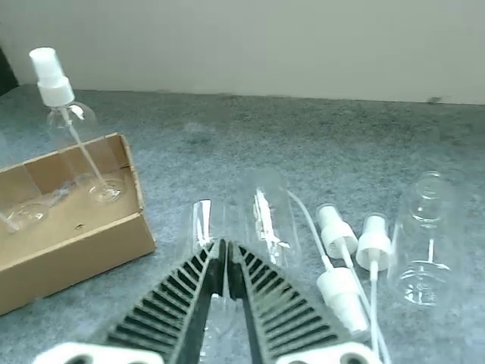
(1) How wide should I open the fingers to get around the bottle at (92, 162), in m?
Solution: Roughly 0.039 m.
